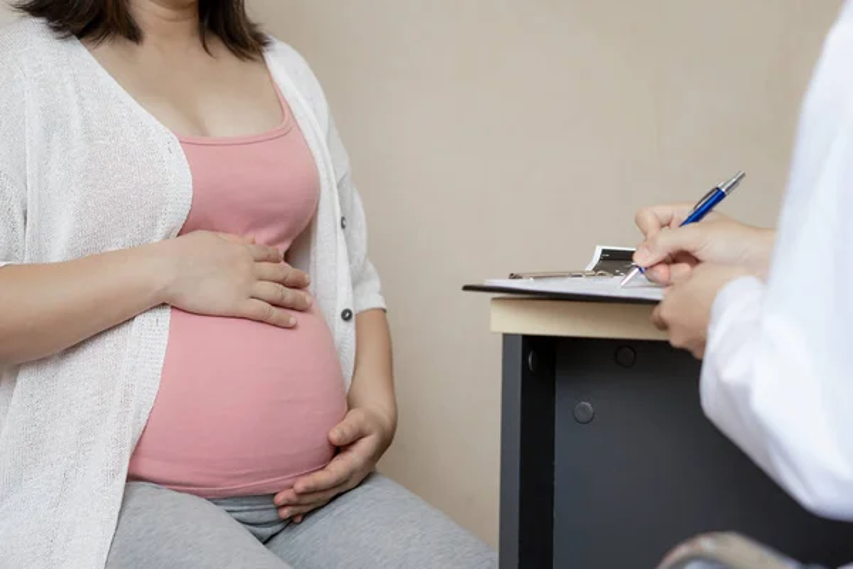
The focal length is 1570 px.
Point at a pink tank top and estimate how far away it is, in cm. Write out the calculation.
Pixel: (246, 364)
Edge pixels: (232, 495), (280, 97)
Size in the image = √((280 − 232)² + (495 − 97)²) = 401 px
Physical size ≈ 43.8 cm
Distance from the camera = focal length × physical size ÷ size in the image = 1570 × 43.8 ÷ 401 = 171.5 cm
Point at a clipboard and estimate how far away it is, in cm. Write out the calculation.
Pixel: (580, 282)
Edge pixels: (462, 288), (660, 286)
Size in the image = √((660 − 462)² + (288 − 286)²) = 198 px
Physical size ≈ 18.5 cm
Distance from the camera = focal length × physical size ÷ size in the image = 1570 × 18.5 ÷ 198 = 146.7 cm
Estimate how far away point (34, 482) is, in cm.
162.1
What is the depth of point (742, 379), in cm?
112.1
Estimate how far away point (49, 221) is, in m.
1.703
